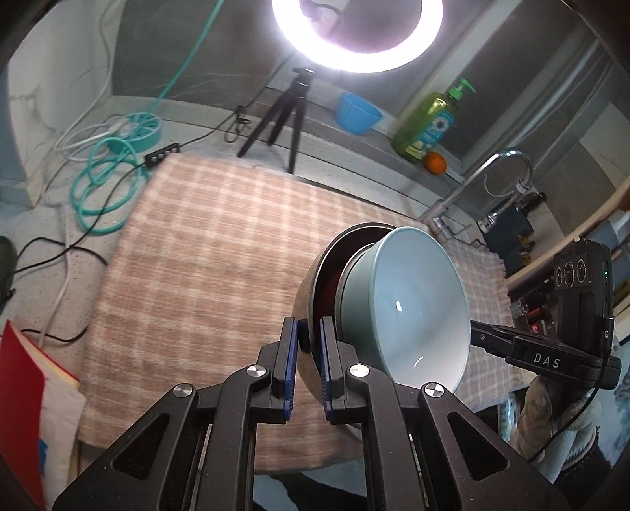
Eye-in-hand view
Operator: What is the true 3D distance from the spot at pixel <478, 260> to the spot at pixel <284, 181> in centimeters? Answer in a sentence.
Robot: It comes to 60.7 centimetres.
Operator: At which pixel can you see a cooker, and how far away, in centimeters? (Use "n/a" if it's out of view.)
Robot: n/a
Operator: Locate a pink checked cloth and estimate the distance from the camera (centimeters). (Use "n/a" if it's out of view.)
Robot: <205, 252>, 26.8 centimetres
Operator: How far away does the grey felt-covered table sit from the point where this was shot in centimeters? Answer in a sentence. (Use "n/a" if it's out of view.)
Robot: n/a
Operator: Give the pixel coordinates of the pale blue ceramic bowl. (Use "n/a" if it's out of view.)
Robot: <414, 307>
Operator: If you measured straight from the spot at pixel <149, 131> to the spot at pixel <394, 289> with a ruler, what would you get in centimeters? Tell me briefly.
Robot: Around 46.6 centimetres, point to point.
